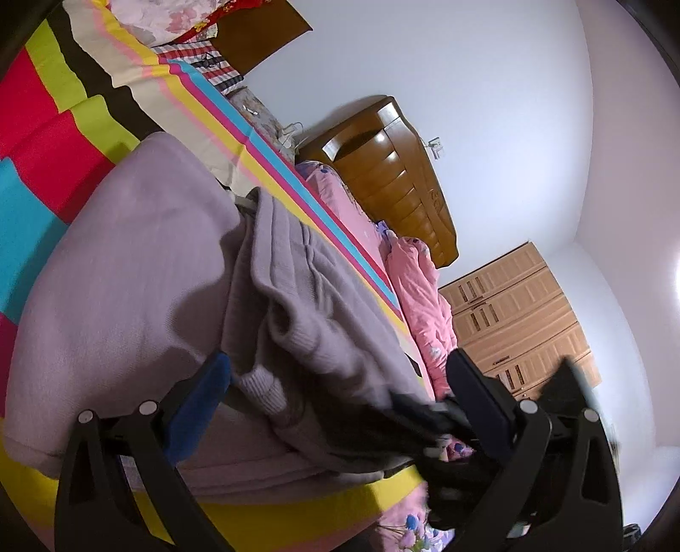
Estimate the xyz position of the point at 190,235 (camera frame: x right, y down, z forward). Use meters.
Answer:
(-0.088, -0.026, 0.137)

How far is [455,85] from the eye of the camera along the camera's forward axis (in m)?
1.26

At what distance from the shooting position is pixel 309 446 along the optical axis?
0.13m

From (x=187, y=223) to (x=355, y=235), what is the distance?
1074 millimetres

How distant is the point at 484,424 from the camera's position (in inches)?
2.79

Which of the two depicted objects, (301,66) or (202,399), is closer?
(202,399)

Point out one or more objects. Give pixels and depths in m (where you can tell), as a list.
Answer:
- wooden headboard [395,178]: 1.664 m
- light wardrobe [523,314]: 2.375 m
- pink quilt [421,297]: 1.356 m
- striped multicoloured bedspread [38,128]

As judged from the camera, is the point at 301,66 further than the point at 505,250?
No

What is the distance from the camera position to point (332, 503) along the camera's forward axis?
0.529ft

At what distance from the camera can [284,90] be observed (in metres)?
1.20

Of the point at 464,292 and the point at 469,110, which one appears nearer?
the point at 469,110

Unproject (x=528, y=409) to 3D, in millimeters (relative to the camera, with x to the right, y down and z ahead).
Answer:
(62, 42, 61)

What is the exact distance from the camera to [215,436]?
10.3 cm

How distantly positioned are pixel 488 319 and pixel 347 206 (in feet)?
7.42

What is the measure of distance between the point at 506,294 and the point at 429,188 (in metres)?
1.71

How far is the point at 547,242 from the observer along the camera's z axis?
2.82 meters

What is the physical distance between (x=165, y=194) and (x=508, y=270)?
11.028 ft

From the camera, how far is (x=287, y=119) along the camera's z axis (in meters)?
1.36
